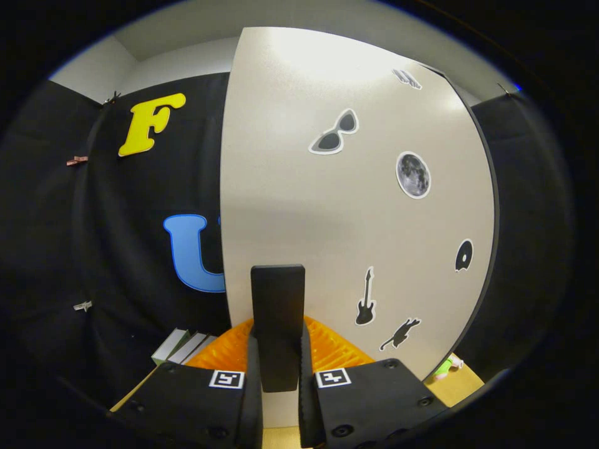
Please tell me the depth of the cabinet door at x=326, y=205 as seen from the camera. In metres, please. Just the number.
0.176
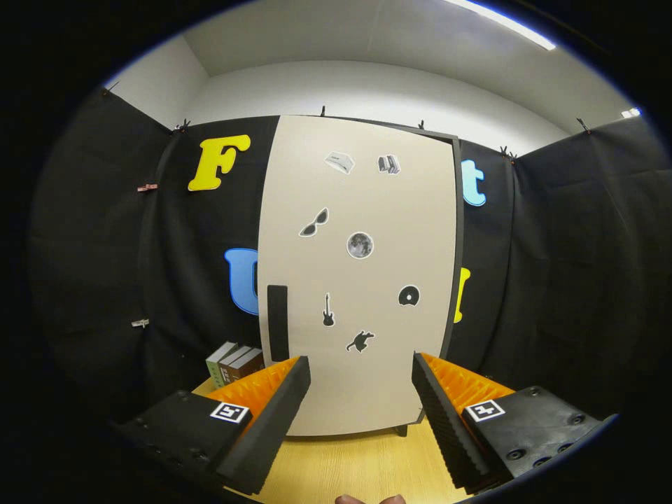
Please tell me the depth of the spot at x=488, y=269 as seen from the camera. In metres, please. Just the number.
1.037
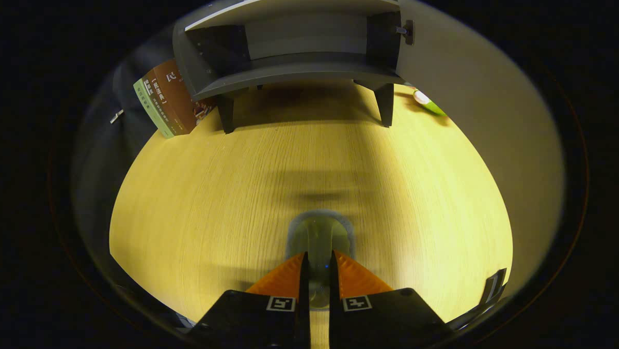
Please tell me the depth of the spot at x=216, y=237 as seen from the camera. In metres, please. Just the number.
0.176
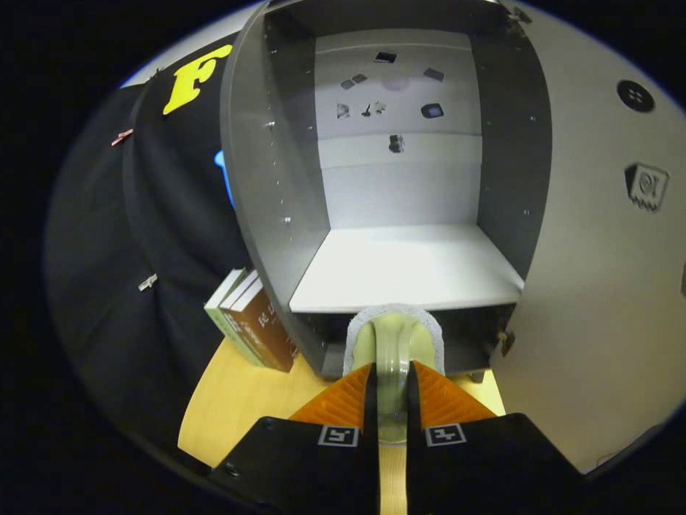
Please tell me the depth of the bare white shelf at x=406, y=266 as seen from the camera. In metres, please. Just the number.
0.374
